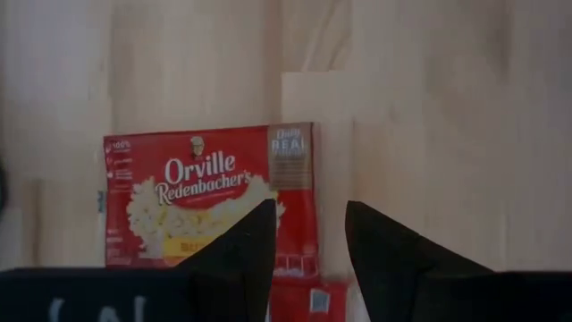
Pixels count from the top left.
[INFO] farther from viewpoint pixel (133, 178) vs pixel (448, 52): pixel (133, 178)
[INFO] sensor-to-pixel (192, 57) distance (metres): 0.210
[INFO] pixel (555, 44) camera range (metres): 0.166
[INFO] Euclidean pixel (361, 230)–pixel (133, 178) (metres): 0.181
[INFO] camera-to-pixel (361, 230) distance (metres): 0.087
